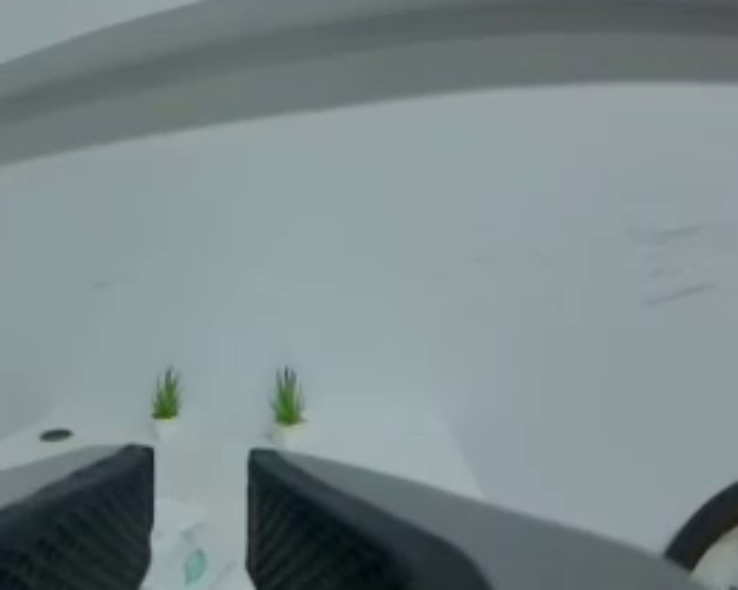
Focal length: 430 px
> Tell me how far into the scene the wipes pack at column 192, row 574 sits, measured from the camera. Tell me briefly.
It's 0.354 m away.
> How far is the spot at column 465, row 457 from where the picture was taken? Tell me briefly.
0.788 m from the camera.
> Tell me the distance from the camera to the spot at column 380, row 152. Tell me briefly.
Roughly 0.735 m.
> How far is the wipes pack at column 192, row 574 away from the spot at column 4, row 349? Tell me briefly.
Straight line: 0.760 m.
